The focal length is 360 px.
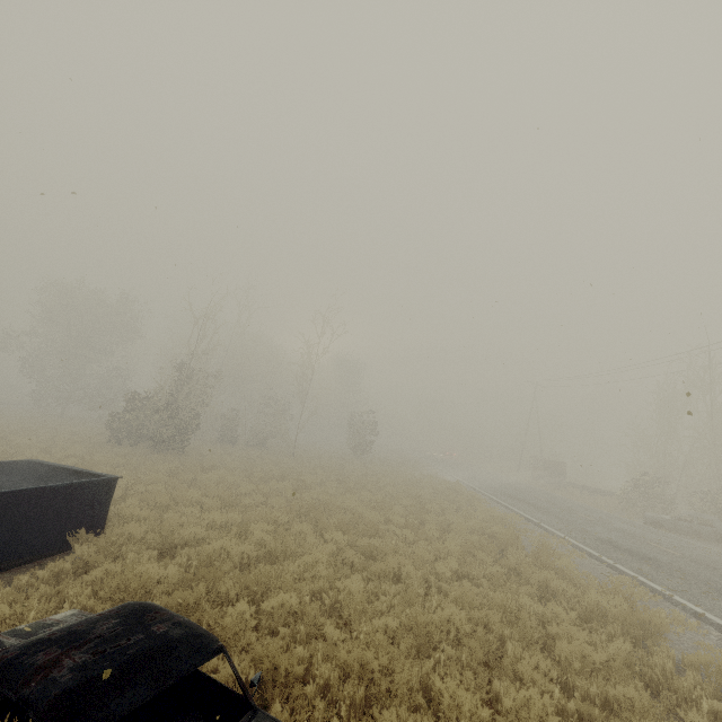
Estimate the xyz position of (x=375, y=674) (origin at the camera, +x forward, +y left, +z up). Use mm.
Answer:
(4539, -177, -3936)

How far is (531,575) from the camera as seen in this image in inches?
344

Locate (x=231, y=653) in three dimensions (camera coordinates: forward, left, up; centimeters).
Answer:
(478, 171, -387)

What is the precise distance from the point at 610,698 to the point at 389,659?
3194mm

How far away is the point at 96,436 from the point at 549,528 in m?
26.5

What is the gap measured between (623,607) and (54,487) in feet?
38.9

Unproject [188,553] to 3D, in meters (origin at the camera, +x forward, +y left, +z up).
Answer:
(8.07, 3.85, -4.30)

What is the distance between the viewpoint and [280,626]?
5.86 metres

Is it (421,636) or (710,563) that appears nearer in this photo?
(421,636)

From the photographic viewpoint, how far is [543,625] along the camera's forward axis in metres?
7.17

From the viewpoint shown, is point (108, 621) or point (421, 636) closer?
point (108, 621)

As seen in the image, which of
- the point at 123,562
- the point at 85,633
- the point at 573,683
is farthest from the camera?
the point at 123,562

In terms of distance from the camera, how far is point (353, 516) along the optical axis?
480 inches

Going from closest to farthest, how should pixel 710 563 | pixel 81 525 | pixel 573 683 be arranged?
pixel 573 683 → pixel 81 525 → pixel 710 563

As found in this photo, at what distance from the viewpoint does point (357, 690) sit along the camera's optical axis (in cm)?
444

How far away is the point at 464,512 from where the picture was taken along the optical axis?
15.5m

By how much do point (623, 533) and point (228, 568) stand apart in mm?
16835

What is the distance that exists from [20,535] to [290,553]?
522cm

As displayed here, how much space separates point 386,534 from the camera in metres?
11.5

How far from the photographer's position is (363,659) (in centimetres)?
466

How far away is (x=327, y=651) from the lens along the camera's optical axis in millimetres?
5098

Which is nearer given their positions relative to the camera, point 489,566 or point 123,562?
point 123,562
